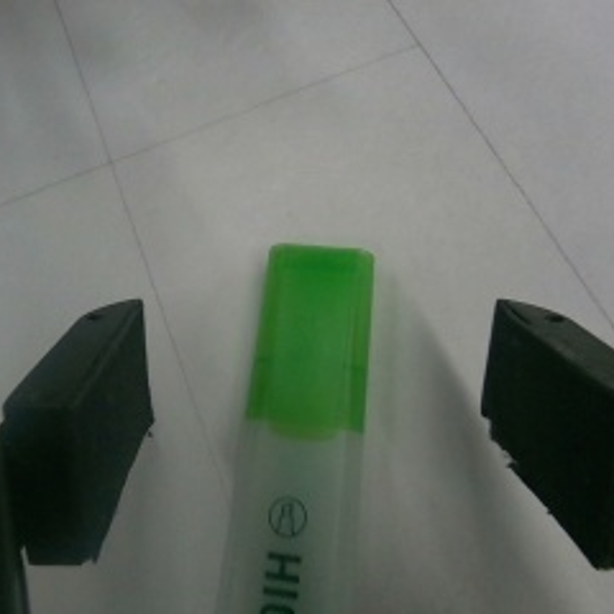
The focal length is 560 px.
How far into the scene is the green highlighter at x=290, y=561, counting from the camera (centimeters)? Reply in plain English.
Relative to the camera, the green highlighter at x=290, y=561 sits at a depth of 9.7 cm.
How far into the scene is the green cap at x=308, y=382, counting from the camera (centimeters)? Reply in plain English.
Relative to the camera, the green cap at x=308, y=382 sits at a depth of 10.9 cm.
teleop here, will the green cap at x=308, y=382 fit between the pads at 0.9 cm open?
No.
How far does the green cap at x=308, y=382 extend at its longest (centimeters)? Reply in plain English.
Measured along its longest side, the green cap at x=308, y=382 is about 4.0 cm.
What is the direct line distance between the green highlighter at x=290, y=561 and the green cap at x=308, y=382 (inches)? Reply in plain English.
Straight-line distance, the green highlighter at x=290, y=561 to the green cap at x=308, y=382: 1.3 in.
